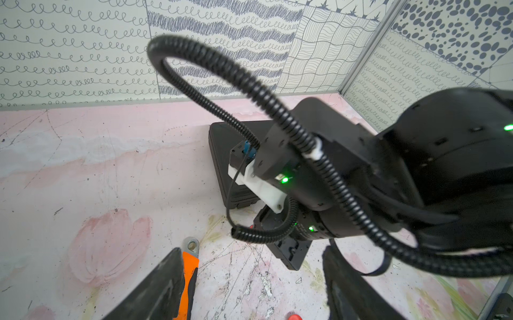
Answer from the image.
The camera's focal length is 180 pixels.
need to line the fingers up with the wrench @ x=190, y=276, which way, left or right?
left
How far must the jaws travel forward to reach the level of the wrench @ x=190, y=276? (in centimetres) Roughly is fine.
10 cm
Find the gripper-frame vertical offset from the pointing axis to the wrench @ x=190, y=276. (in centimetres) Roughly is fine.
19 cm down
